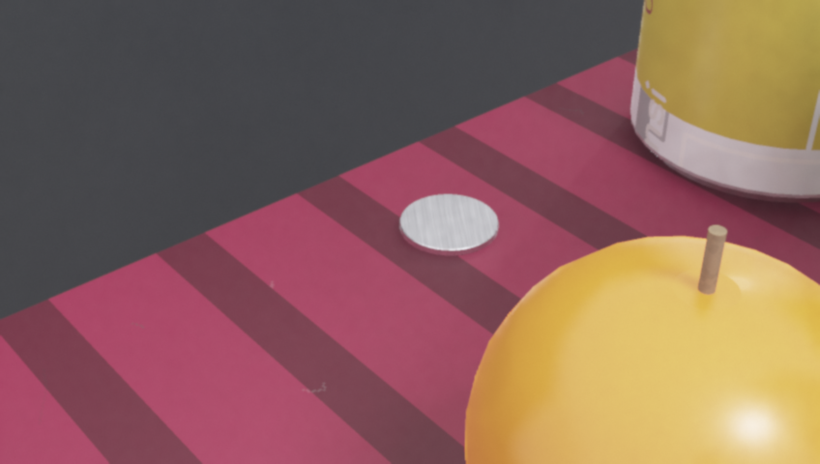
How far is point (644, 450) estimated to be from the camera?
5.91 inches

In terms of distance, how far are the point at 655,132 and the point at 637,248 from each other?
0.134 meters

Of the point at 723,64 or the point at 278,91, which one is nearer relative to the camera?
the point at 723,64

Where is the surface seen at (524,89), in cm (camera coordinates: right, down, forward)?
(7.4, -9.2, 74.5)

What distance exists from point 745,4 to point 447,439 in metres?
0.123

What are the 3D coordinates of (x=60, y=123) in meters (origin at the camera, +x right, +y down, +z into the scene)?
(-0.162, -0.050, 0.533)

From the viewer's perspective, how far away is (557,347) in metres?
0.162

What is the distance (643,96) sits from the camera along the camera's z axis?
30.5cm

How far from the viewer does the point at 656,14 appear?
0.291 meters

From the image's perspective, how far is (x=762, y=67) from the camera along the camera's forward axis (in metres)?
0.271

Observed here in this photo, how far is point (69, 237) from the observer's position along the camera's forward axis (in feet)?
1.851

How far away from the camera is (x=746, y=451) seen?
14.8 cm

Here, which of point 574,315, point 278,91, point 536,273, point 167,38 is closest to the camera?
point 574,315

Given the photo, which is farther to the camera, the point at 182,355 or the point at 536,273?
the point at 536,273

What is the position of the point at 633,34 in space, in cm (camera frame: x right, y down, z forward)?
(15.5, -13.7, 79.7)

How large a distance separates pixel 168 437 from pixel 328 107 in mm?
429

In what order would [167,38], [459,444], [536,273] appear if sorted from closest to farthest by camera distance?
1. [459,444]
2. [536,273]
3. [167,38]

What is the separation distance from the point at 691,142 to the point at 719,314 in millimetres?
140

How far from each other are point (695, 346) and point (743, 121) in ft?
0.455

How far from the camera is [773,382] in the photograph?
0.152 m

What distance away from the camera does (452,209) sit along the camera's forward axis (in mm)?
287

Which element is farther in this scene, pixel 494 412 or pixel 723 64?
pixel 723 64

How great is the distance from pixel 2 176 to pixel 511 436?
0.418m
